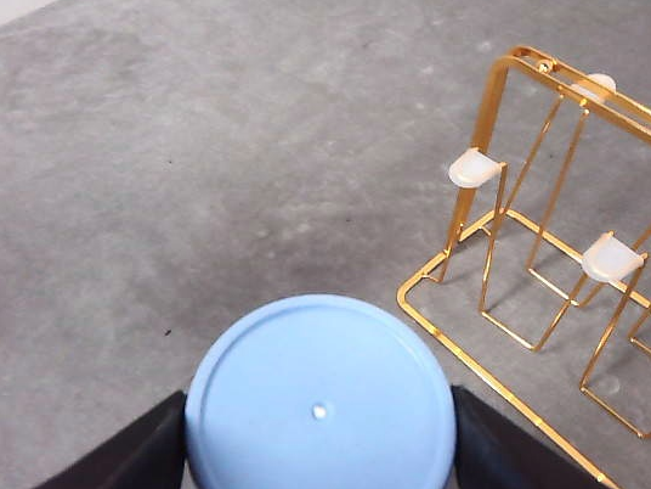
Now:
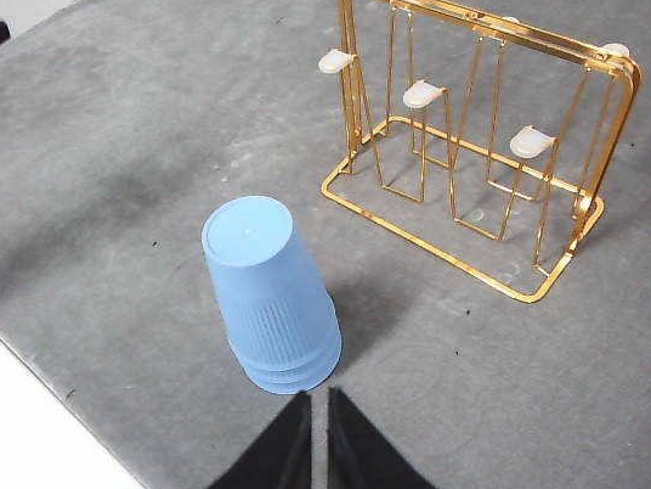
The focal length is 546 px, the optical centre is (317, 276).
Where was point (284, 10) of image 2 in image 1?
[374, 32]
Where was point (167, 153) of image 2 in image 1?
[203, 202]
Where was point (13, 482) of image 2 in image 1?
out of view
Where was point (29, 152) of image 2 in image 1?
[33, 164]
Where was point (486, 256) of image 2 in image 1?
[622, 457]
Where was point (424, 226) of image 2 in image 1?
[535, 388]
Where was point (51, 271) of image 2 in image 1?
[28, 346]
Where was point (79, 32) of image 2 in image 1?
[121, 13]
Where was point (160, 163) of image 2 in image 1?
[193, 214]
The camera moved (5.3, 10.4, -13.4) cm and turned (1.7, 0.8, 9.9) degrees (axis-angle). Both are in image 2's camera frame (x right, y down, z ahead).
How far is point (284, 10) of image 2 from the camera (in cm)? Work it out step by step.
Same point in image 1: (374, 32)
Lens distortion: small
With the camera's turn undone = (374, 32) rotated by (-1.7, -0.8, -9.9) degrees = (325, 46)
Disparity in x = 325 - 284 = 41 px
Pixels from centre = 325 - 317 = 8 px
Depth = (focal length × move right - pixels from centre × move ahead) / disparity = (546 × 5.3 - 8 × (-13.4)) / 41 = (2893.8 - (-107.2)) / 41 = 3001 / 41 = 73.2 cm
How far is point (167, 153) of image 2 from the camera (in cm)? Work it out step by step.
Same point in image 1: (203, 202)
Lens distortion: small
With the camera's turn undone = (203, 202) rotated by (-1.7, -0.8, -9.9) degrees = (186, 239)
Disparity in y = 239 - 153 = 86 px
Pixels from centre = 239 - 276 = -37 px
Depth = (focal length × move down - pixels from centre × move ahead) / disparity = (546 × 10.4 - (-37) × (-13.4)) / 86 = (5678.4 - 495.8) / 86 = 5182.6 / 86 = 60.3 cm
